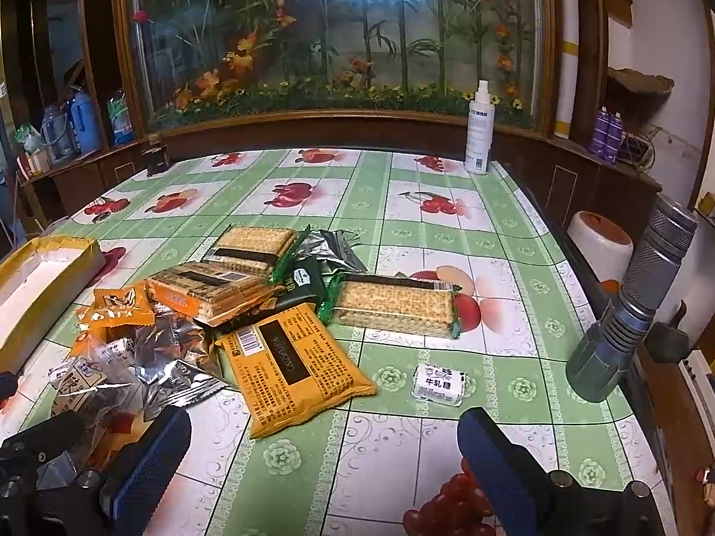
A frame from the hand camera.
Would you mind estimating how wide the flat orange pack is (cm)? approximately 7 cm
How wide is the white candy, so I know how far to open the claw (cm)? approximately 2 cm
please estimate depth for the flat orange pack
Answer in cm. approximately 20 cm
What's the camera's distance to the white spray bottle (cm)? approximately 45 cm
